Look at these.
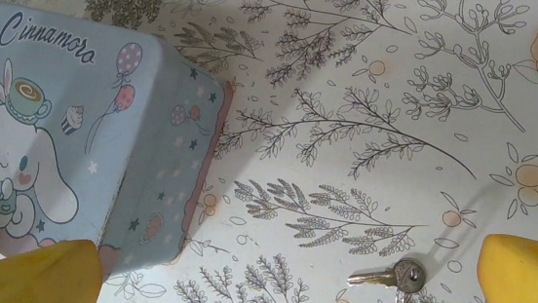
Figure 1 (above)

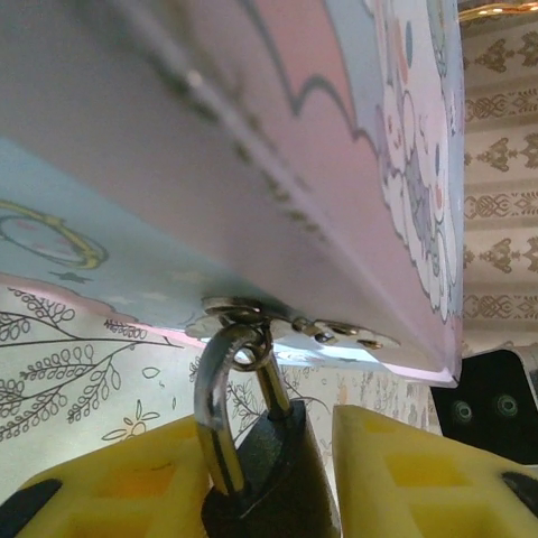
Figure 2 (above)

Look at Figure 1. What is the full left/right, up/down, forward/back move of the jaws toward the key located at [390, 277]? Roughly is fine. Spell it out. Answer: Five centimetres to the right, nine centimetres down and seven centimetres forward
